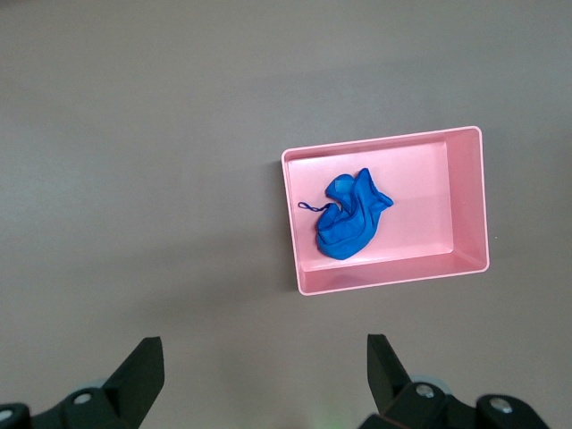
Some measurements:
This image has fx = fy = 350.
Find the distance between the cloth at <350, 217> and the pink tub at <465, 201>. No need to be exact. 0.21 m
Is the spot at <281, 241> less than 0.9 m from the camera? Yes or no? Yes
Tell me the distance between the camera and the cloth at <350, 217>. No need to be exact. 0.63 m
